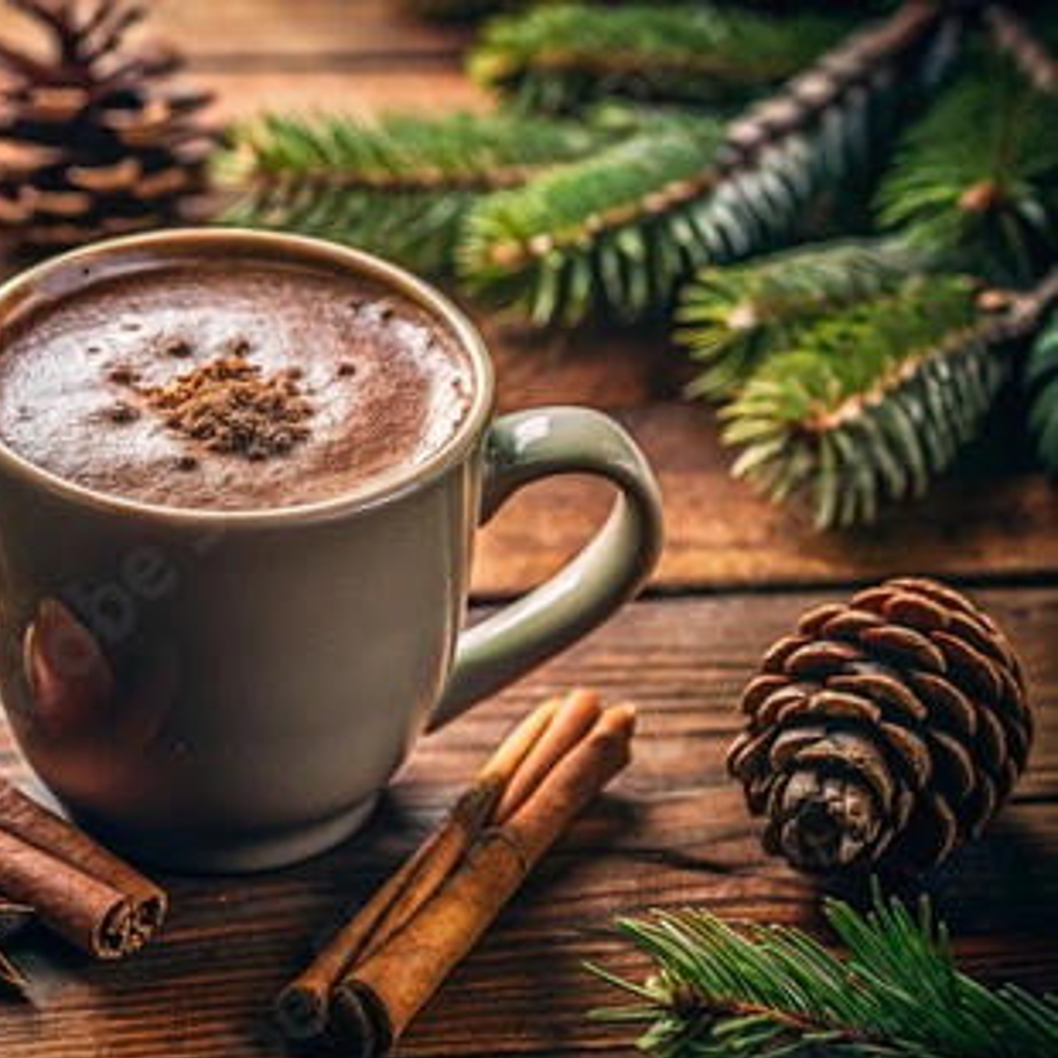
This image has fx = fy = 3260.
In reality, the pine cone at column 882, row 732 is 48mm wide.
As far as I can tell, the ceramic mug at column 261, row 598 is 468mm from the camera.
The camera is separated from the pine cone at column 882, row 732 by 491mm.
